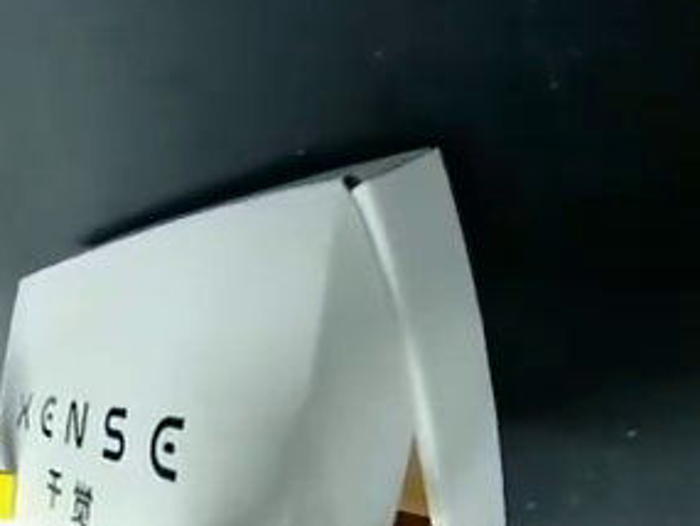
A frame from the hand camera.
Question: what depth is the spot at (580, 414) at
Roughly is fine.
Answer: 5 inches

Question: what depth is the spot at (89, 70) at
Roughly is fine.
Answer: 7 inches

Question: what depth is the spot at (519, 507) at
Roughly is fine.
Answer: 6 inches

